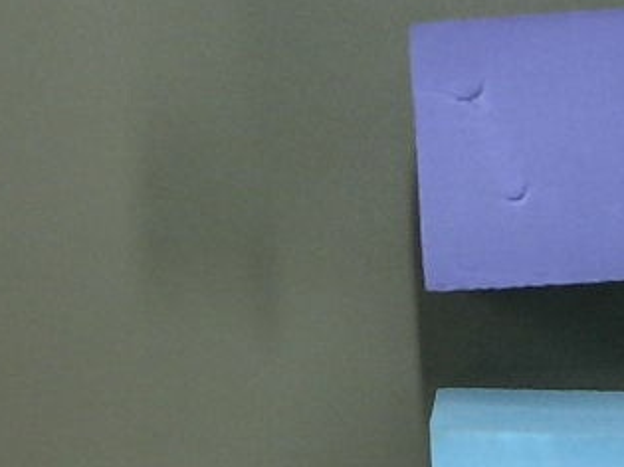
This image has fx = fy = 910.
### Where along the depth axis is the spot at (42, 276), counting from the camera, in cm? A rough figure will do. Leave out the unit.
28

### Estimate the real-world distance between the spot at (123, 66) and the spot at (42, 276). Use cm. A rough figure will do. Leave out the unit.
7

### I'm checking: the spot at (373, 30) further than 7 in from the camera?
Yes.

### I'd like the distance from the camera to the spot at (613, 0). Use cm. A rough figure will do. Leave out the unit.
25

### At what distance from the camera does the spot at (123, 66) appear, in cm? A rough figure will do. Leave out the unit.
28

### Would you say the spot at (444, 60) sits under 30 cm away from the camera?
Yes.

